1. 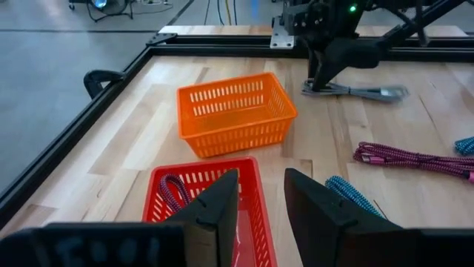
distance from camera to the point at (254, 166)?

~9.8 inches

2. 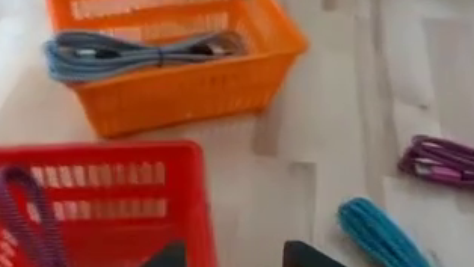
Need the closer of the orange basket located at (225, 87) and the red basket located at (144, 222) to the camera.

The red basket

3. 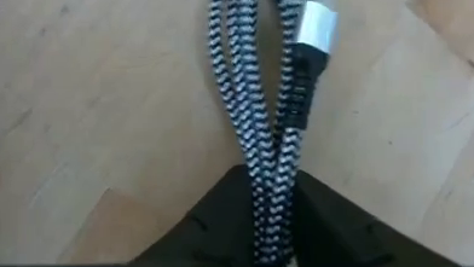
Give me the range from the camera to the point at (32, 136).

~3.7 inches

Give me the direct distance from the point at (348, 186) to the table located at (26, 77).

~3.6 inches

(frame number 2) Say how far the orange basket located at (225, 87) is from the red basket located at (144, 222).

~4.0 inches

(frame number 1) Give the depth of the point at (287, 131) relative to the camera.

~13.1 inches

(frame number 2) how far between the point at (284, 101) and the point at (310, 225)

~4.2 inches

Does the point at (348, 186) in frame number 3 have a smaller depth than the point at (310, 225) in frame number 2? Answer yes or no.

Yes

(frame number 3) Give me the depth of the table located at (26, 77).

~3.7 inches

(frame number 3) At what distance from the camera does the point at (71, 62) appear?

~3.8 inches

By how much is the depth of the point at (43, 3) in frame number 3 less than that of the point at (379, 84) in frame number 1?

13.3 inches

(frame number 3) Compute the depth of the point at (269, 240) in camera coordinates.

~3.7 inches

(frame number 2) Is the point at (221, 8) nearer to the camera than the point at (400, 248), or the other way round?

The point at (400, 248)

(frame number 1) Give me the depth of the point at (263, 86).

~15.4 inches

